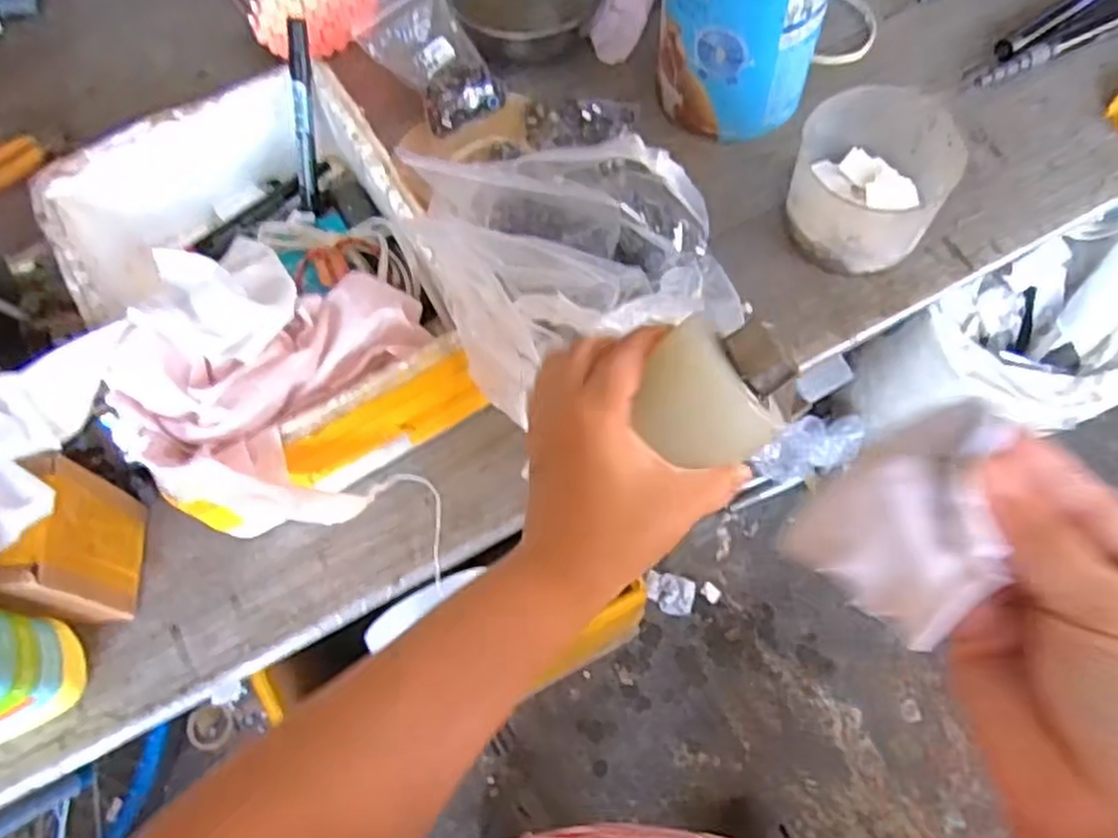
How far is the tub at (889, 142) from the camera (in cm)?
60.4
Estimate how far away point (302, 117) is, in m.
0.578
